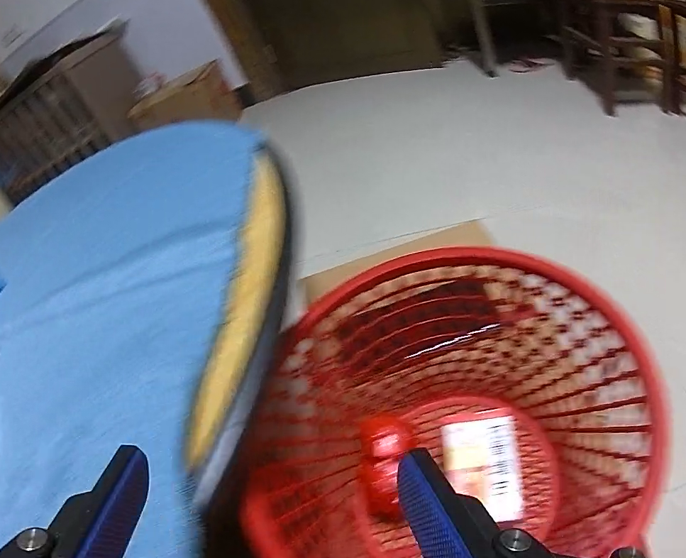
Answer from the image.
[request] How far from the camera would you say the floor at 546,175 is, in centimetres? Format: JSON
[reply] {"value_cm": 124}
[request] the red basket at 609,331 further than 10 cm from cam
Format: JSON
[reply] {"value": true}
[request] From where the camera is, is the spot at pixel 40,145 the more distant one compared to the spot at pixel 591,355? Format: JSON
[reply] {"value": true}
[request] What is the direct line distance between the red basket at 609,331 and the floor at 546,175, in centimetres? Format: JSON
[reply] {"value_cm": 118}
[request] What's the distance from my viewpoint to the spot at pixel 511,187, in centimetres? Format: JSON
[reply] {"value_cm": 125}
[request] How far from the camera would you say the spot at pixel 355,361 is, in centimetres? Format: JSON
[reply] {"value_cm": 31}
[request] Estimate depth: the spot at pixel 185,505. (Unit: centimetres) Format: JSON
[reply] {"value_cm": 16}
